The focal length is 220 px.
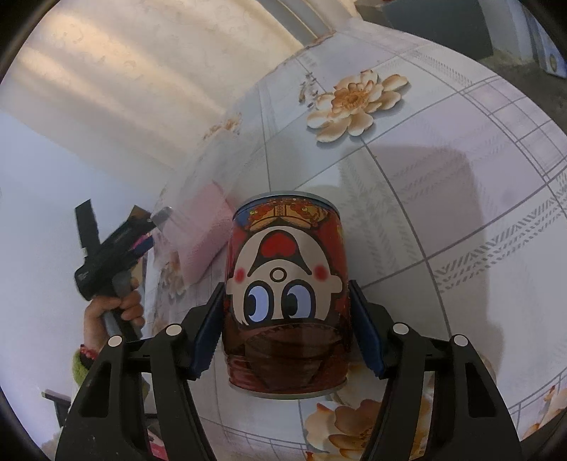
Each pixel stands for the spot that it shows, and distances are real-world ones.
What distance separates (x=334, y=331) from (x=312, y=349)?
13 millimetres

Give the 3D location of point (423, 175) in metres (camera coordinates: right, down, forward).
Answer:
(0.079, -0.032, 0.107)

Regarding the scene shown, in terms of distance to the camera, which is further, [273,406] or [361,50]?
[361,50]

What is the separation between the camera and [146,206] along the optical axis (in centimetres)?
106.9

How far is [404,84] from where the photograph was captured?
5.35 inches

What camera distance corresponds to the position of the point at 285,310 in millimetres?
84

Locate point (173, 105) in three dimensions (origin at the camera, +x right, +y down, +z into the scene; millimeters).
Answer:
(-560, -594, 799)

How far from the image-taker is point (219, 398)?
142mm

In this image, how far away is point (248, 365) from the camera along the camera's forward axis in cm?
7.8

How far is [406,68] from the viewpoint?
13.9 cm

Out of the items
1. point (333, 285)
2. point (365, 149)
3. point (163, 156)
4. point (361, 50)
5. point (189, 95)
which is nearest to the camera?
point (333, 285)

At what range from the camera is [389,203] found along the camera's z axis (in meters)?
0.117

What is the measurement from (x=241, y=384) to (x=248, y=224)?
0.257 feet

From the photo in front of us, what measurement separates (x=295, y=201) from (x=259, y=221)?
21 mm

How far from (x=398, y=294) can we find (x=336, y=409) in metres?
0.073

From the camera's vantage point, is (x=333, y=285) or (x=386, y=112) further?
(x=386, y=112)

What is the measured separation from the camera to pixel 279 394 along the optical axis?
0.235 ft

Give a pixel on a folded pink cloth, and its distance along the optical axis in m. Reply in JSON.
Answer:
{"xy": [203, 230], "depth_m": 0.206}
